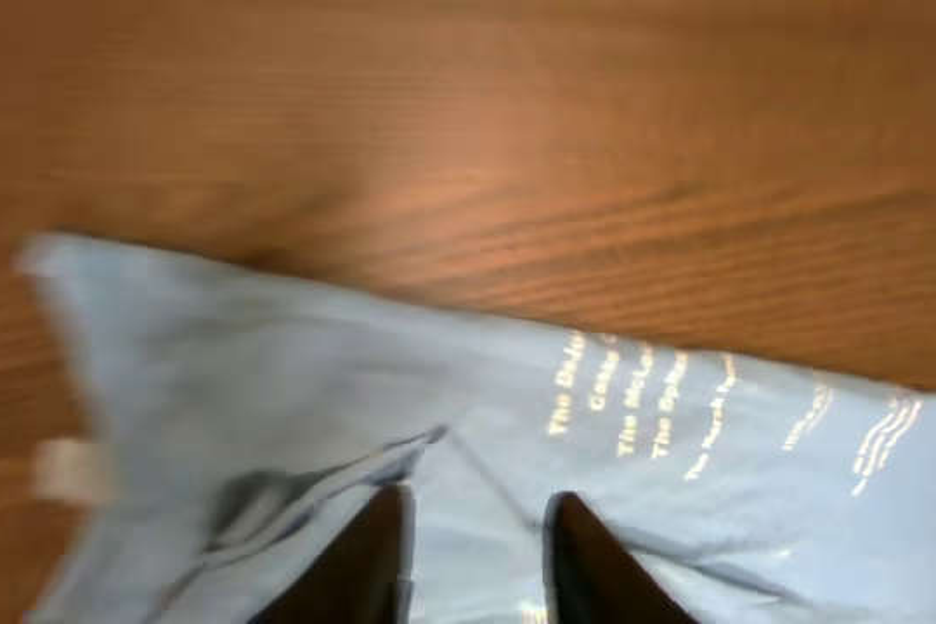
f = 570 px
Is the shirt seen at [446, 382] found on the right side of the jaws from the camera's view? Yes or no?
no
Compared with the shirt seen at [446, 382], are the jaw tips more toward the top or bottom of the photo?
bottom
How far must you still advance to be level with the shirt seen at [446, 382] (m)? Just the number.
0.172
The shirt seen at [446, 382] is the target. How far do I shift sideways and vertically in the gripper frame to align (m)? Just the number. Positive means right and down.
[-0.018, 0.086]
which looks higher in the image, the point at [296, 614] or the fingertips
the fingertips
